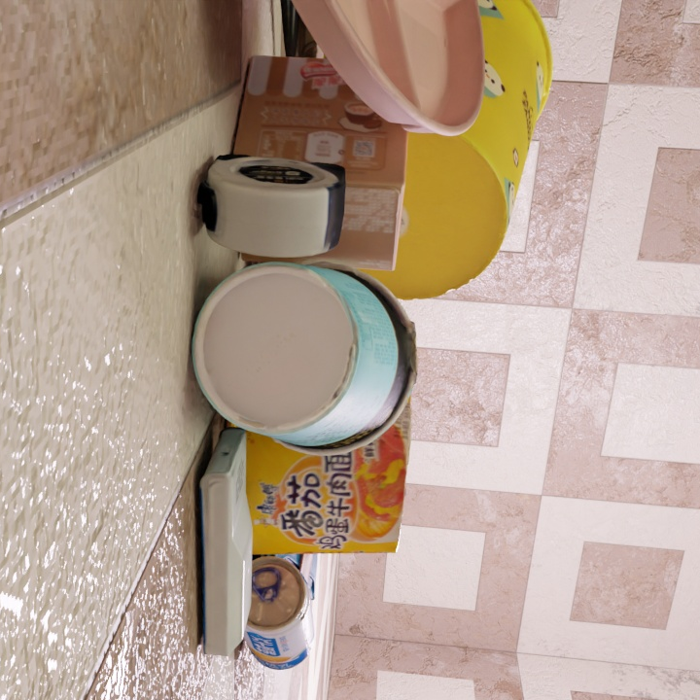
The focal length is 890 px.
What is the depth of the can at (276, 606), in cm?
63.7
